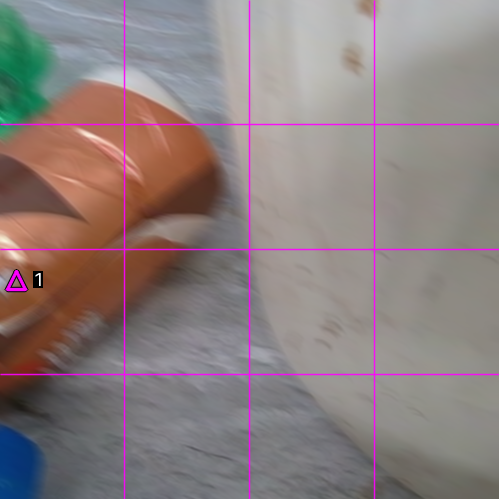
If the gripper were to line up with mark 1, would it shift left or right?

left

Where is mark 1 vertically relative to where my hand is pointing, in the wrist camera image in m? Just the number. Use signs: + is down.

-0.011

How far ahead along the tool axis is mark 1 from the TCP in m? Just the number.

0.051

